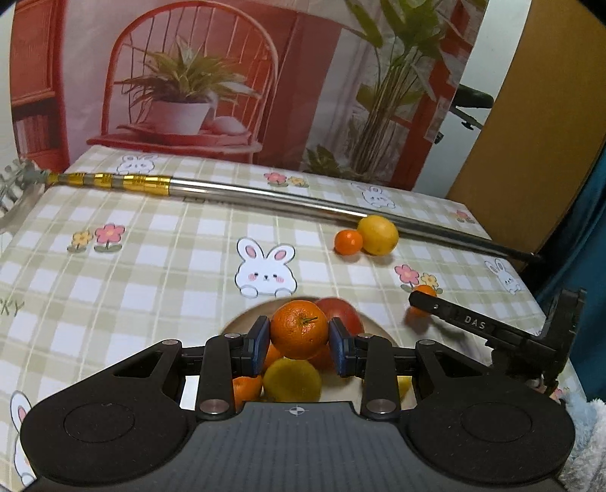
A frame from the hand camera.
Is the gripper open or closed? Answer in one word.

Closed

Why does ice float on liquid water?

Ice floats because it is less dense than liquid water.

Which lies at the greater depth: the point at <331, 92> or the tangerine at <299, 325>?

point at <331, 92>

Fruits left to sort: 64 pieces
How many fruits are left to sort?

64 pieces

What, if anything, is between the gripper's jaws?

An orange citrus fruit is between the gripper's jaws.

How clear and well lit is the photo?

The photo is fairly sharp, with soft, even lighting.

